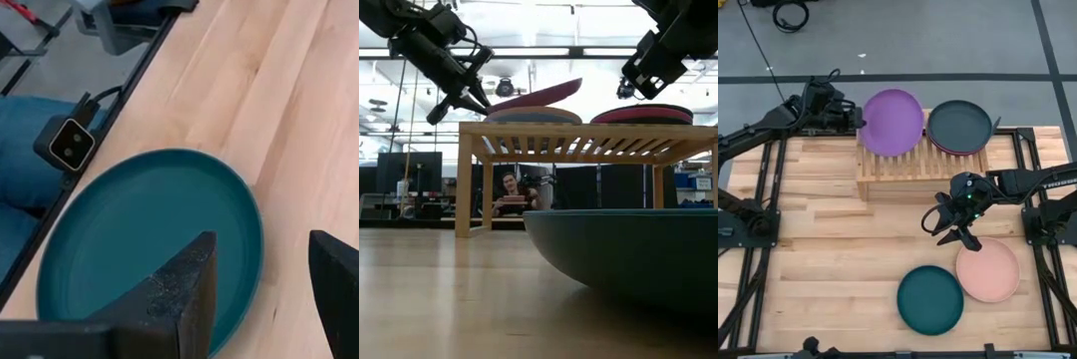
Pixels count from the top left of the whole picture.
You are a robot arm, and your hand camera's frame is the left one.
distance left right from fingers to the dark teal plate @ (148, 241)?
left by 0.086 m
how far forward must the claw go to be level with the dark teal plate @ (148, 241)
0.183 m
